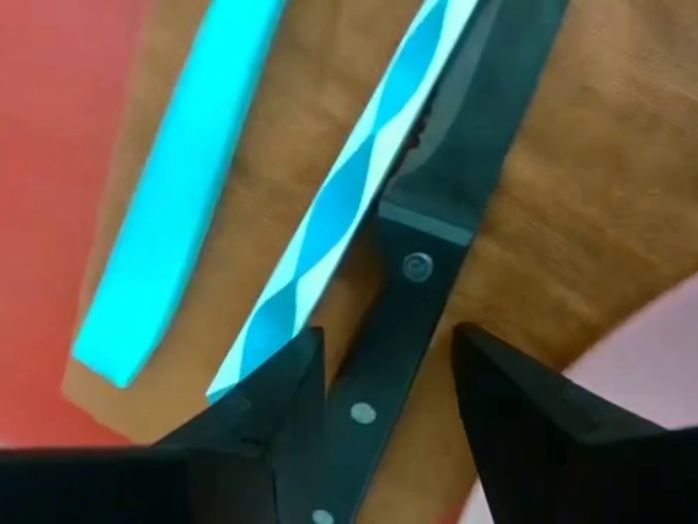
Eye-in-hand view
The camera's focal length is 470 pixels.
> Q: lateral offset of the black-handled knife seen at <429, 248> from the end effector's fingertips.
For the black-handled knife seen at <429, 248>: 0.6 cm to the right.
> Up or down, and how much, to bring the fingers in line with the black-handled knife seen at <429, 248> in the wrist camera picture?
2.6 cm up relative to the gripper axis.
